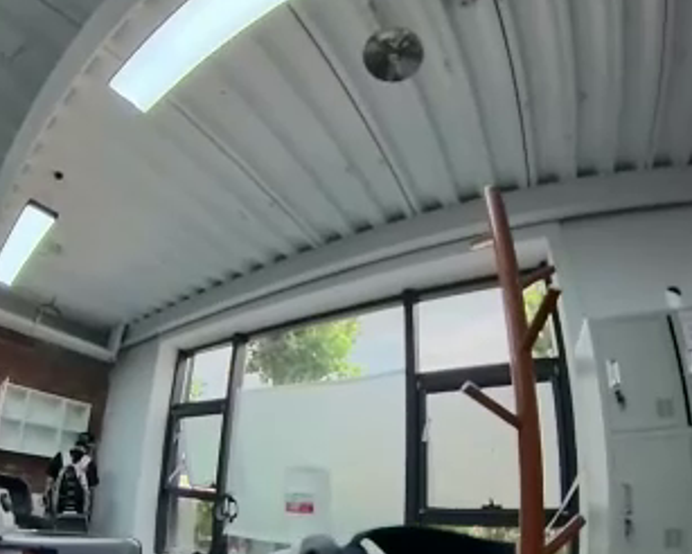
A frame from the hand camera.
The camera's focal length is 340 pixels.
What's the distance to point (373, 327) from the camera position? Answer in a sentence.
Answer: That's 2.58 meters.
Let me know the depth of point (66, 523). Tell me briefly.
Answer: About 1.88 meters from the camera.
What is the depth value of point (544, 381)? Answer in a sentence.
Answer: I'd say 1.80 meters.
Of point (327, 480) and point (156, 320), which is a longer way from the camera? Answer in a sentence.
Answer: Point (156, 320) is further.
